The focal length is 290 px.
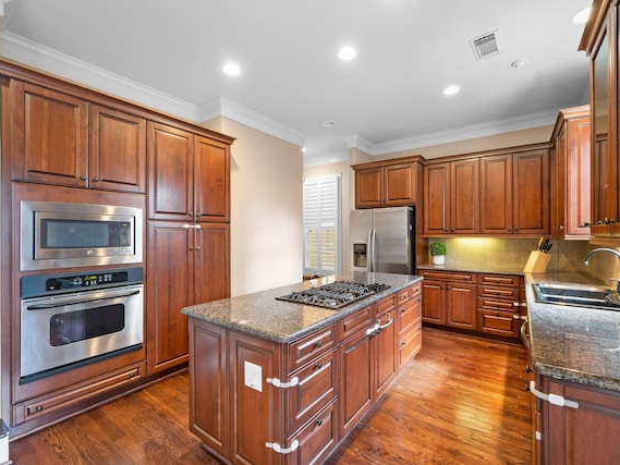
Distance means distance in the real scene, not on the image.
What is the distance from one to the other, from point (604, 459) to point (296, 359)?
1.21 metres

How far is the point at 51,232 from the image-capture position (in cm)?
212

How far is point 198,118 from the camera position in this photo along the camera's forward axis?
371 cm

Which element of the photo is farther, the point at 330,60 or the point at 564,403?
the point at 330,60

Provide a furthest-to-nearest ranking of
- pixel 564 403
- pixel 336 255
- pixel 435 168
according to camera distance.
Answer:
1. pixel 336 255
2. pixel 435 168
3. pixel 564 403

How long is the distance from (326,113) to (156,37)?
207cm

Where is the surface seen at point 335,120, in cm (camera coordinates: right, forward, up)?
(36, 409, 158)

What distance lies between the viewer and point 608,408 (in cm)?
95

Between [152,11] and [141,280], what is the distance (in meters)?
2.04

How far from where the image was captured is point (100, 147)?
235cm

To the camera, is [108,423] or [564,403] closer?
[564,403]

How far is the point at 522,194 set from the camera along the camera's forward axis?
363cm

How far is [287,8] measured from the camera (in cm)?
204

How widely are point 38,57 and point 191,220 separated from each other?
177 cm

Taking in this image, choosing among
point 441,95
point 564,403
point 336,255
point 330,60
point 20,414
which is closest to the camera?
point 564,403

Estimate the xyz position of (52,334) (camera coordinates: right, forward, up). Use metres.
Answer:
(-1.78, 2.12, -0.71)

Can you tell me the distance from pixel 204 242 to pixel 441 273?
3.12 meters

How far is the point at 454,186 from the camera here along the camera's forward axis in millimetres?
4112

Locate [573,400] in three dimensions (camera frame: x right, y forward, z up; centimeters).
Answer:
(97, 101, -61)

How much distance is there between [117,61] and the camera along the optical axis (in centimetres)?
271

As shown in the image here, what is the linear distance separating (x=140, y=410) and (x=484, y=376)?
3077 mm

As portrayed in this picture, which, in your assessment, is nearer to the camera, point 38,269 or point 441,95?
point 38,269

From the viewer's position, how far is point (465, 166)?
402 centimetres
